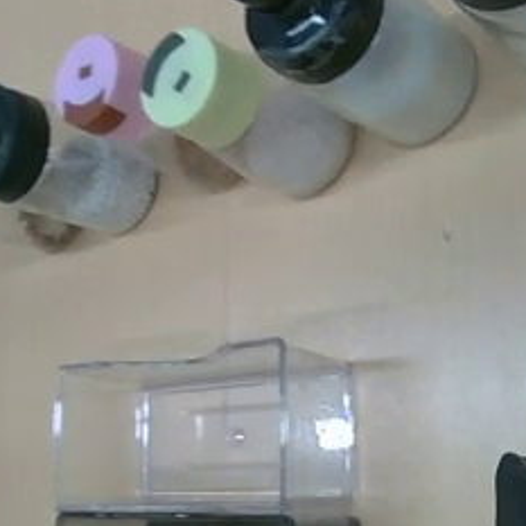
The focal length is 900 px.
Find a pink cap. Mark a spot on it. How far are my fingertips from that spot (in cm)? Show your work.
Where the fingertips would meet: pixel (234, 478), depth ~ 14.9 cm
Pink cap: pixel (98, 75), depth ~ 42.9 cm
Ahead = object depth - fingertip depth = 42.9 - 14.9 = 28.0 cm
Right of the fingertips ~ -7.6 cm
Down from the fingertips ~ -15.8 cm
Straight-line distance = sqrt(ahead**2 + right**2 + down**2) = sqrt(28.0**2 + (-7.6)**2 + (-15.8)**2) = 33.0 cm
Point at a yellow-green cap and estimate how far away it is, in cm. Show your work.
Pixel: (204, 86)
Edges: (147, 62), (254, 115)
Span in pixels = sqrt((254 - 147)**2 + (115 - 62)**2) = 119 px
Real span ~ 5.5 cm
Distance = focal length * real span / span in pixels = 900 * 5.5 / 119 = 41.6 cm
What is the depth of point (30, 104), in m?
0.467
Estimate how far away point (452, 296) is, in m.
0.420
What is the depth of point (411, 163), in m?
0.440
